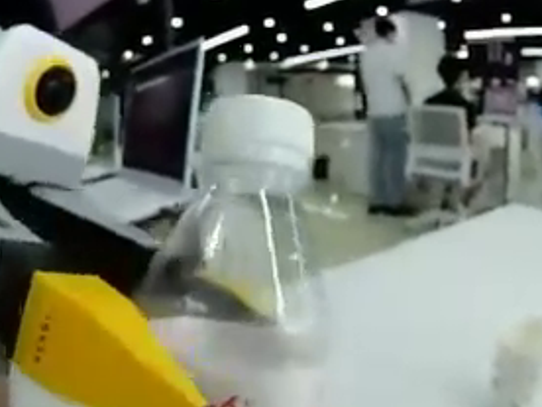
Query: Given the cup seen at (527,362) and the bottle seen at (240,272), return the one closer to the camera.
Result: The bottle
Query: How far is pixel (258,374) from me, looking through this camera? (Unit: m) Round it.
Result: 0.09 meters
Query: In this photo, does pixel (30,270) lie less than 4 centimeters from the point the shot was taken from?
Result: Nope
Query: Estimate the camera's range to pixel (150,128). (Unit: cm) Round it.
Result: 75 centimeters
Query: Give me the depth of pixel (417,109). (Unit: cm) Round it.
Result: 280 centimeters
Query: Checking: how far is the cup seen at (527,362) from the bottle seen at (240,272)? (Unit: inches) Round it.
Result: 12 inches
